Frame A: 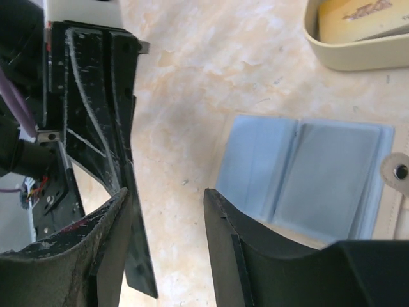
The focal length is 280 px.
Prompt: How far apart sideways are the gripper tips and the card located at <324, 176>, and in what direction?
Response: right by 4.8 inches

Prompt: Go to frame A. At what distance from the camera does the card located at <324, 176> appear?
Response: 8.6 inches

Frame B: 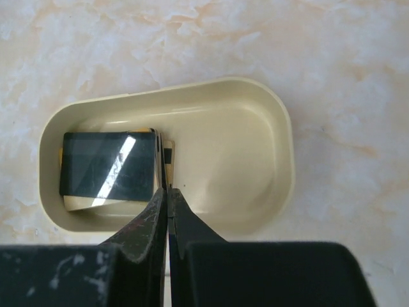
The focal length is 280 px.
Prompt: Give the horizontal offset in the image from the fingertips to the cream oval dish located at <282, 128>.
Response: right by 3.2 inches

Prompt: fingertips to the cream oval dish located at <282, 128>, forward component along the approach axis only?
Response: 2.5 inches

